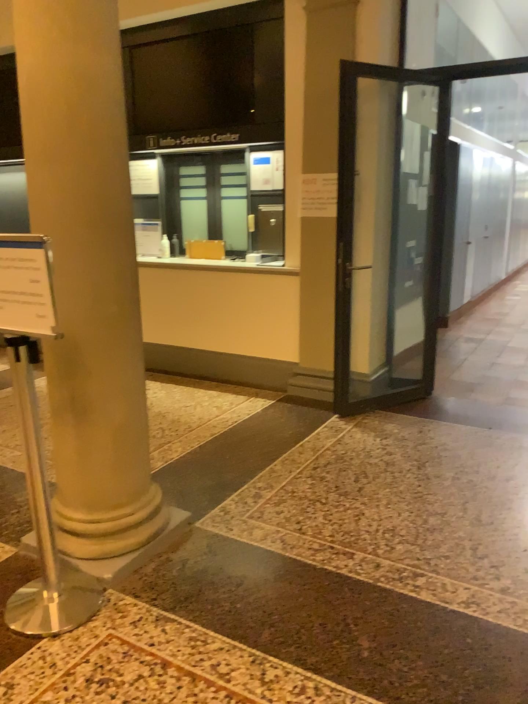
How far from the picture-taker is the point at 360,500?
293 cm

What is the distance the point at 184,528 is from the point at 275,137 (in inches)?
124

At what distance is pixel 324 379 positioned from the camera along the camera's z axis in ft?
14.6

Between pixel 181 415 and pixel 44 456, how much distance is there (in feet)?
6.97

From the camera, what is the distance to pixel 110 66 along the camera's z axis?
2102mm

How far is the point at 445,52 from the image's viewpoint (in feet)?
13.5

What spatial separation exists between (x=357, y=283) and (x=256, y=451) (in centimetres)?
150

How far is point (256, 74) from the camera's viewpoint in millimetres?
4547

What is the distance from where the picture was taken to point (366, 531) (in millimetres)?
2652

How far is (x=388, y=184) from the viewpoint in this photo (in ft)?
13.6

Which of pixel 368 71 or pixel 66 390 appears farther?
pixel 368 71

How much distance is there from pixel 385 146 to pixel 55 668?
359 cm

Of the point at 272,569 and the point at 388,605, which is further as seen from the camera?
the point at 272,569

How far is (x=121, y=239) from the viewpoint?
2.23 metres

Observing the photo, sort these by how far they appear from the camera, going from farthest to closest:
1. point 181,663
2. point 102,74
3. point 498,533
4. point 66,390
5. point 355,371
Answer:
1. point 355,371
2. point 498,533
3. point 66,390
4. point 102,74
5. point 181,663

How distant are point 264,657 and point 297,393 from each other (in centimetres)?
272

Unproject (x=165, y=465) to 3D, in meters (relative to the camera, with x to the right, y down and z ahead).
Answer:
(-0.56, 0.69, 3.35)

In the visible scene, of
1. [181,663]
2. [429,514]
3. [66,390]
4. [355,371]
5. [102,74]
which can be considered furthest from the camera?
[355,371]

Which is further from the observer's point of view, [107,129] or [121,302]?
[121,302]

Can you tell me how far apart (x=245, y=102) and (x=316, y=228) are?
4.23 ft

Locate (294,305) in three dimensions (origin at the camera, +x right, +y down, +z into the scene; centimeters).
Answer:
(25, -31, 457)

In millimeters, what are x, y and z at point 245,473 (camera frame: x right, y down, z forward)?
(-101, 719, 3256)

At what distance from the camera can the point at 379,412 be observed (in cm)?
418
